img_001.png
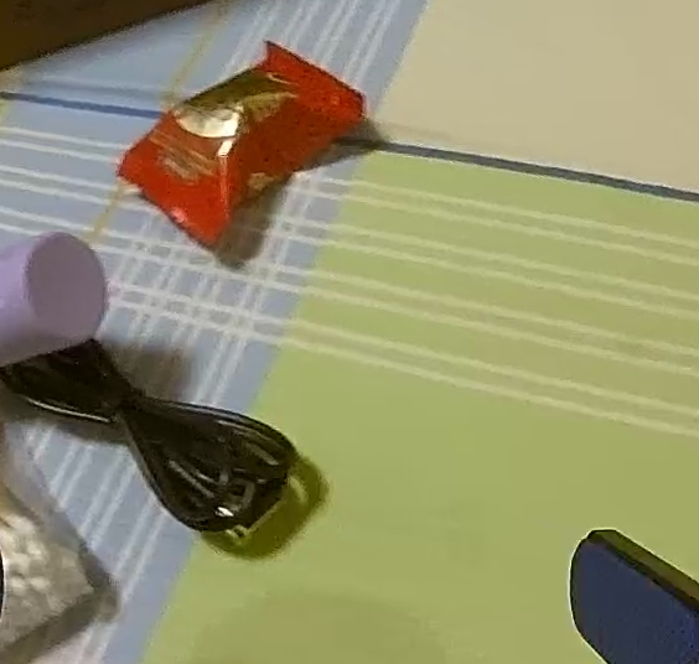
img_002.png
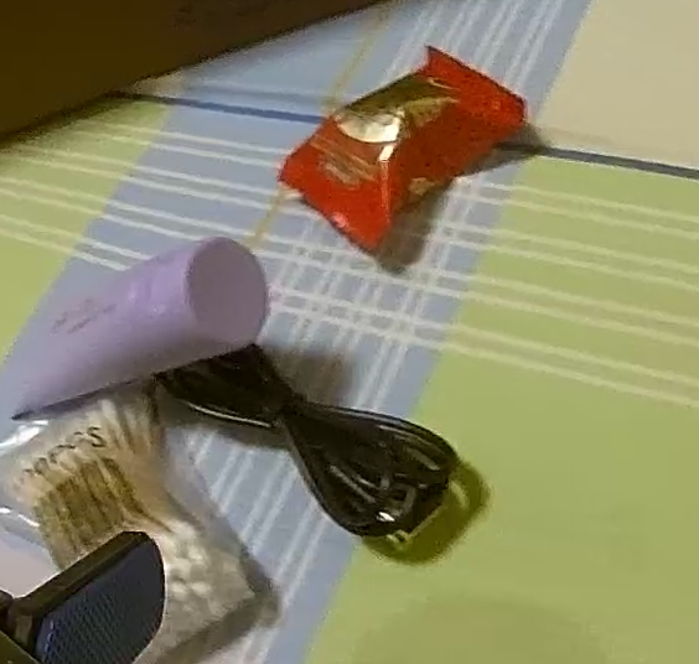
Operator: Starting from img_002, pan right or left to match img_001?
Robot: right
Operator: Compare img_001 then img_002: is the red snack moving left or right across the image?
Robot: right
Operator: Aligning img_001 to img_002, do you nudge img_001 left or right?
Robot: right
